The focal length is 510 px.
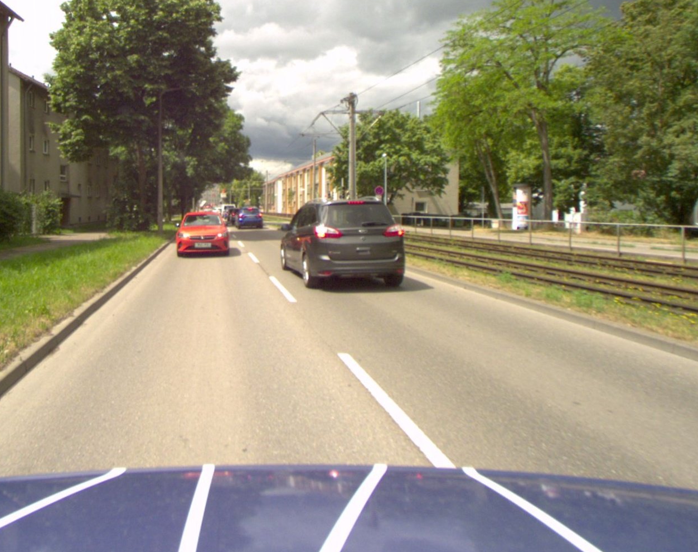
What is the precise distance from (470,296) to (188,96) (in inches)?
914

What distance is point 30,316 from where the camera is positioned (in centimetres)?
625

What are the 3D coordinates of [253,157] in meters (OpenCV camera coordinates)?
(-9.15, -11.13, 47.01)

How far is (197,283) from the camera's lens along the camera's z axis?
10.9 metres

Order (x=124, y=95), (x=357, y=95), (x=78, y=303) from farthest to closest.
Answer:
1. (x=357, y=95)
2. (x=124, y=95)
3. (x=78, y=303)

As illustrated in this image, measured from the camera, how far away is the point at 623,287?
12.1 m

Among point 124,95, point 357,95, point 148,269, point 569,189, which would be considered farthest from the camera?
point 569,189

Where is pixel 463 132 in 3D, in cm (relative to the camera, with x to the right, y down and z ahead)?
(693, -943, 3537)

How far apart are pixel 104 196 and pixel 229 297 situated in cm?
3819

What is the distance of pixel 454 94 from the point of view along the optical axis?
3351cm

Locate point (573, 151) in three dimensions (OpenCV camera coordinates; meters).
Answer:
(16.36, -9.85, 44.48)

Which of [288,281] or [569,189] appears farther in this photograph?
[569,189]

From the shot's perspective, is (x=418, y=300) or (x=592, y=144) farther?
(x=592, y=144)

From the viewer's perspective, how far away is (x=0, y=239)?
14741 millimetres

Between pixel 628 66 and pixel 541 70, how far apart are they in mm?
5713

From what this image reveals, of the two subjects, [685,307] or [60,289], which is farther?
[685,307]

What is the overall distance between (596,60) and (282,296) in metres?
35.9

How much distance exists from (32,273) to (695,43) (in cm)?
3300

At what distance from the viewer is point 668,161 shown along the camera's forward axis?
30.8 m

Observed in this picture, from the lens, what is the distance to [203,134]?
26903mm

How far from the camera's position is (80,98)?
20.6 meters

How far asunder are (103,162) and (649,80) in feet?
130

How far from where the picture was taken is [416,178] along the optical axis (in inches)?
2109
